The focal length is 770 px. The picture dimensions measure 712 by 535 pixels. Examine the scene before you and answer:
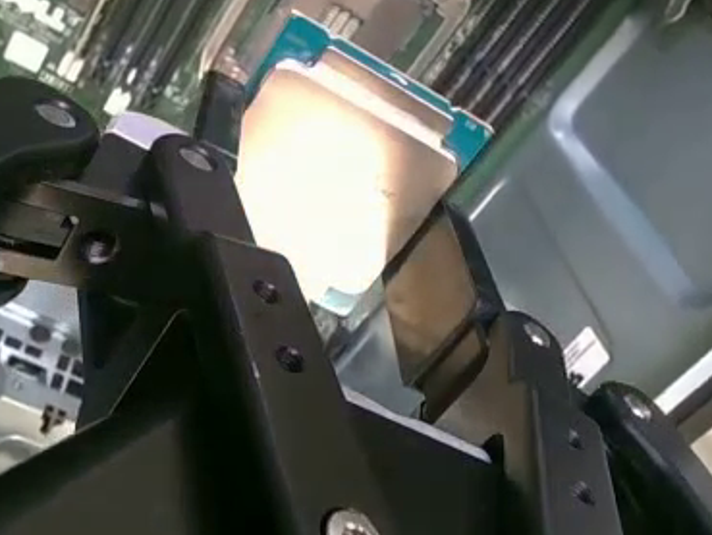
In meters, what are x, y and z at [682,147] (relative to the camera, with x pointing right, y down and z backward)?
(0.102, -0.038, -0.244)

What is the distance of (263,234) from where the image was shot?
0.477 feet

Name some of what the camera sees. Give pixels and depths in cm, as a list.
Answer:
- cpu (334, 174): 14.2 cm

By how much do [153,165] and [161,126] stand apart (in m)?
0.02

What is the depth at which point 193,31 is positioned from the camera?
0.894ft

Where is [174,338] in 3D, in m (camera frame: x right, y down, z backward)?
(-0.022, 0.009, -0.094)

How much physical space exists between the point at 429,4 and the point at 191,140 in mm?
185

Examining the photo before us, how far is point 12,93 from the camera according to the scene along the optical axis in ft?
0.31

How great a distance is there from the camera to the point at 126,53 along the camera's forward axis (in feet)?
0.90

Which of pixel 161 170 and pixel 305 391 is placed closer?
pixel 305 391

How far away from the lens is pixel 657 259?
0.753 feet

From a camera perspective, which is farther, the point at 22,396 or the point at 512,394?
the point at 22,396

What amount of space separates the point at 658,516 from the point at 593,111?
0.21m

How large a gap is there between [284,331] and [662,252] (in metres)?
0.18

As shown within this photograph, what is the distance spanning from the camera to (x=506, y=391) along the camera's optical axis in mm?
108

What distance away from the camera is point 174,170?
4.20 inches

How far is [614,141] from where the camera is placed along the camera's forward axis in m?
0.28

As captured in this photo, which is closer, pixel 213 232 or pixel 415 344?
pixel 213 232
